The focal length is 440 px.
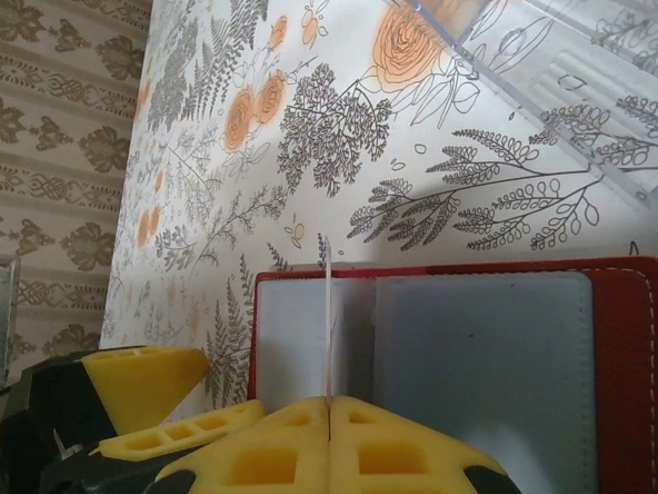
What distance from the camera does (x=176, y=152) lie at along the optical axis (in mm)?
377

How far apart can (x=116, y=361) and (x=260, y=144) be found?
138mm

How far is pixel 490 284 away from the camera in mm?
100

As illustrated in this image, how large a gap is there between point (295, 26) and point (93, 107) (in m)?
0.50

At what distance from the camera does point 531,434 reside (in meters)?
0.09

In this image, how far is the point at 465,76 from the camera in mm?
131

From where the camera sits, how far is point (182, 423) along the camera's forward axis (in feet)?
0.48

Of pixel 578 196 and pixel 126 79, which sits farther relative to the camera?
pixel 126 79

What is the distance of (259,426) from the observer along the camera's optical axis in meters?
0.08

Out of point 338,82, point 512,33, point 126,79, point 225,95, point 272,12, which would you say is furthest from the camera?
point 126,79

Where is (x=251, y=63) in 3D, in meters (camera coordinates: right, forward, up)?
(-0.048, 0.270, 0.114)

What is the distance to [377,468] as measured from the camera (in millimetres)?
72

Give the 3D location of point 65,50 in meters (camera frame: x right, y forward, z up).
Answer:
(-0.360, 0.584, 0.268)

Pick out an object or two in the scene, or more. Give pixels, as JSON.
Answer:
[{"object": "credit card", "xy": [328, 319]}]

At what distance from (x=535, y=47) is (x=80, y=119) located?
2.085 feet

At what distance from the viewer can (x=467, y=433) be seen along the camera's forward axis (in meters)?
0.10

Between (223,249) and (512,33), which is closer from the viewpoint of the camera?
(512,33)

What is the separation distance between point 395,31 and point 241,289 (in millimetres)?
143
